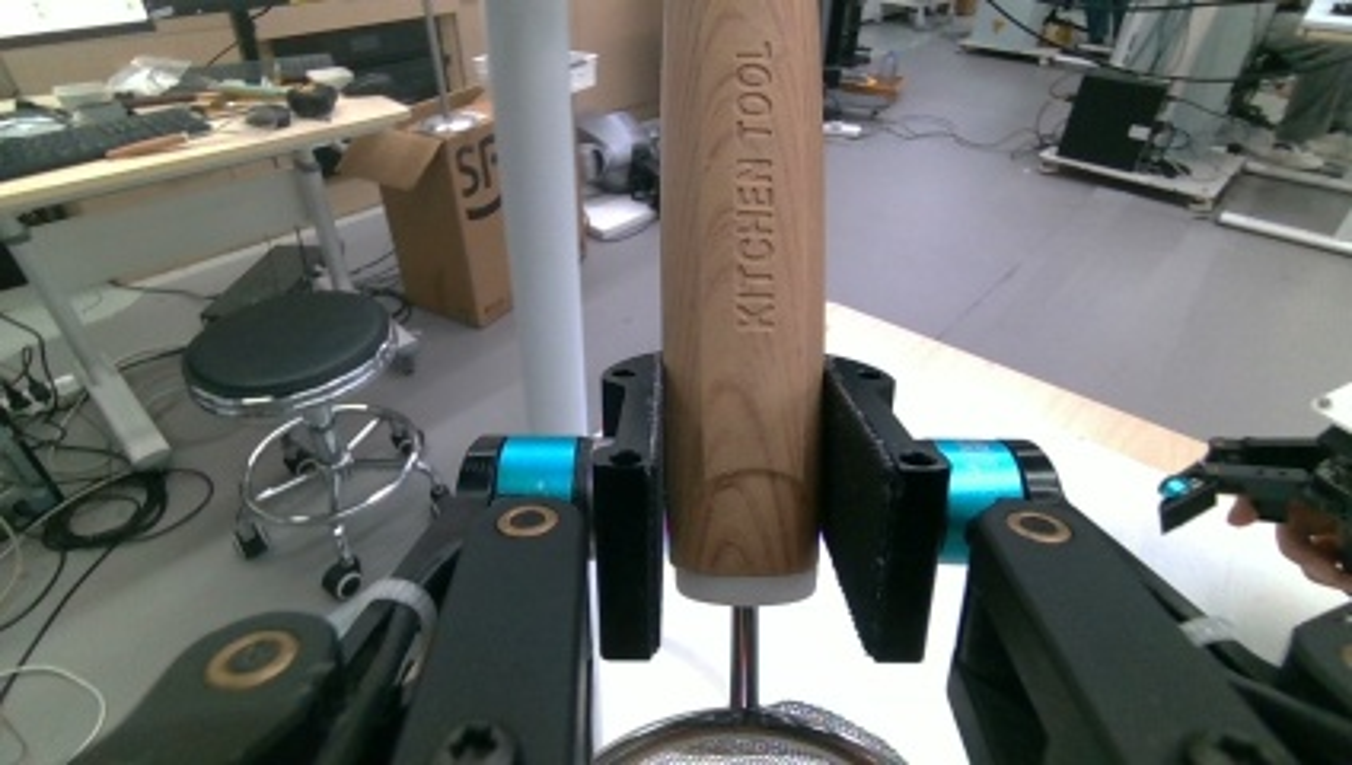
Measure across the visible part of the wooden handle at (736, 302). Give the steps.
True span ≈ 2.2 cm
Opposite edges: (664, 302), (821, 302)
Span in the image = 821 - 664 = 157 px
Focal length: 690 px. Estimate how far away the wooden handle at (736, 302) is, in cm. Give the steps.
Distance from the camera = focal length · true span / span in the image = 690 · 2.2 / 157 = 9.7 cm
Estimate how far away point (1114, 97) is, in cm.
283.1
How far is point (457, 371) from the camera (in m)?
1.82
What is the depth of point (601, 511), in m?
0.08
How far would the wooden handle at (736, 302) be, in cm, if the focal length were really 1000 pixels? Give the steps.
Distance from the camera = focal length · true span / span in the image = 1000 · 2.2 / 157 = 14.0 cm
